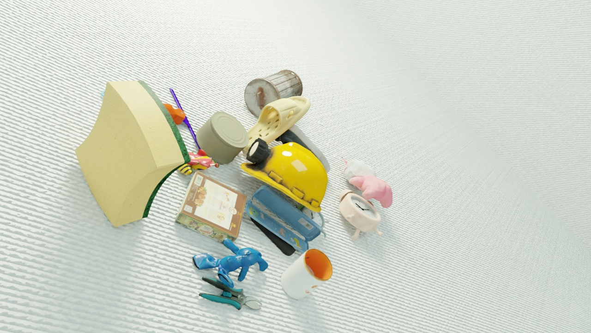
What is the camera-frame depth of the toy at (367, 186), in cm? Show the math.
Edge pixels: (342, 159), (391, 205)
Actual size across the view ≈ 22.4 cm
Size in the image = √((391 − 342)² + (205 − 159)²) = 67 px
Focal length ≈ 420 px
Distance from the camera = focal length × actual size ÷ size in the image = 420 × 22.4 ÷ 67 = 140.4 cm
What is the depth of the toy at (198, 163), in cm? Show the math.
Edge pixels: (177, 169), (213, 160)
Actual size across the view ≈ 9.5 cm
Size in the image = √((213 − 177)² + (169 − 160)²) = 37 px
Distance from the camera = focal length × actual size ÷ size in the image = 420 × 9.5 ÷ 37 = 107.8 cm
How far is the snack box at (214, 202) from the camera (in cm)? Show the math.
Edge pixels: (184, 196), (241, 220)
Actual size across the view ≈ 14.8 cm
Size in the image = √((241 − 184)² + (220 − 196)²) = 62 px
Distance from the camera = focal length × actual size ÷ size in the image = 420 × 14.8 ÷ 62 = 100.3 cm
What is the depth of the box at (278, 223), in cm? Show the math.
Edge pixels: (252, 194), (316, 237)
Actual size across the view ≈ 19.7 cm
Size in the image = √((316 − 252)² + (237 − 194)²) = 77 px
Distance from the camera = focal length × actual size ÷ size in the image = 420 × 19.7 ÷ 77 = 107.5 cm
